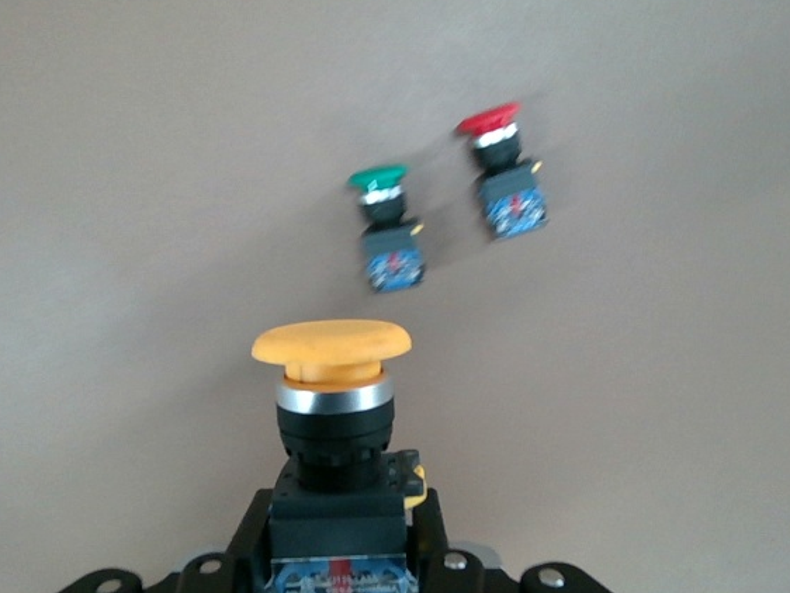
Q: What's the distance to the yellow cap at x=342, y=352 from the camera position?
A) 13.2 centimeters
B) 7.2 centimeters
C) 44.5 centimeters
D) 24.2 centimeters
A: A
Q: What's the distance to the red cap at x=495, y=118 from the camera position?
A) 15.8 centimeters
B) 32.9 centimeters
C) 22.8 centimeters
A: B
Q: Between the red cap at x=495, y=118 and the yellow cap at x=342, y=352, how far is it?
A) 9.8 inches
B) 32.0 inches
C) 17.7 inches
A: A
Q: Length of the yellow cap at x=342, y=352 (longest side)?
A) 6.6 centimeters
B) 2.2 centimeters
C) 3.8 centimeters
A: C
